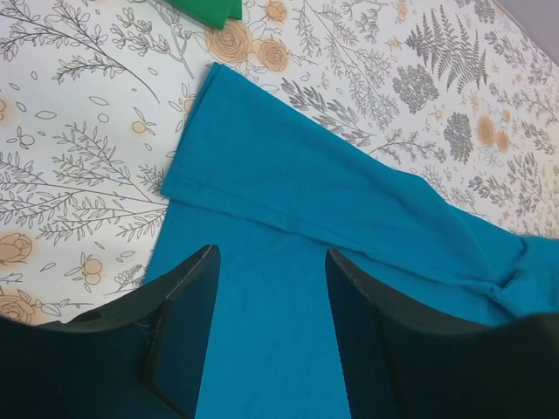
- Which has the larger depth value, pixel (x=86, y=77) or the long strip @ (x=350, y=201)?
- The long strip @ (x=350, y=201)
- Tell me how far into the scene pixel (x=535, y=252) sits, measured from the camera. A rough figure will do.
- Roughly 19 in
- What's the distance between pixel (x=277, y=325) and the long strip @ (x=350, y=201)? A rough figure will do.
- Roughly 5 in
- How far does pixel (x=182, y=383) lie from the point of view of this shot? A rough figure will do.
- Roughly 4 in
